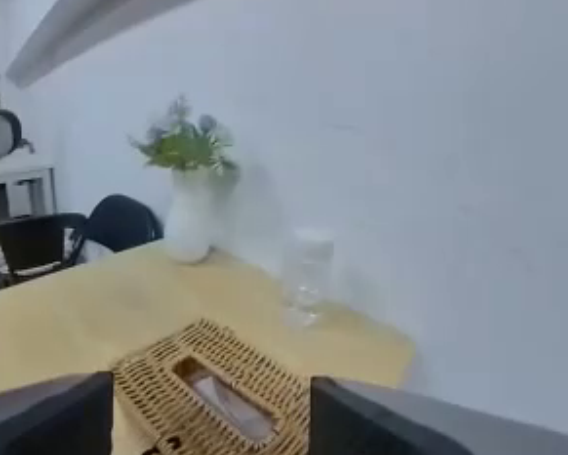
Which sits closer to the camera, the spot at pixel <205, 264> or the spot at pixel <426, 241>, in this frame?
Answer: spot at pixel <426, 241>
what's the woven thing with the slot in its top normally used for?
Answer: holding and dispensing tissues
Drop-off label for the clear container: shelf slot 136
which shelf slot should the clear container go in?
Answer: The clear container goes in shelf slot 136.
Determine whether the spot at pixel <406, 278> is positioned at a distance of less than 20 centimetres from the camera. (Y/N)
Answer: N
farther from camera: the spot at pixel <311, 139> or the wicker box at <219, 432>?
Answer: spot at pixel <311, 139>
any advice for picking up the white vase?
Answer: grip the body gently, keep it upright
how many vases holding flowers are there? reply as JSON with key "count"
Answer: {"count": 1}
